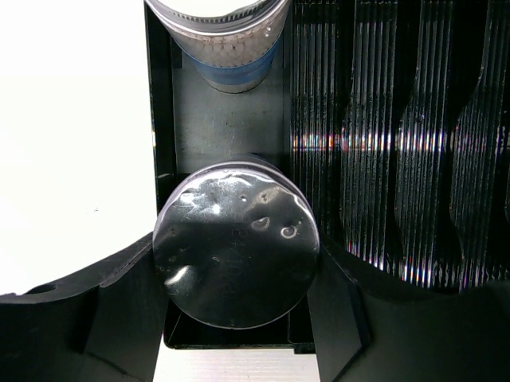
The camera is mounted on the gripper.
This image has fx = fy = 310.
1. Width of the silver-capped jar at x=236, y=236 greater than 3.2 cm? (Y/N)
Y.
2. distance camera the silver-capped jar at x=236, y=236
10.5 cm.
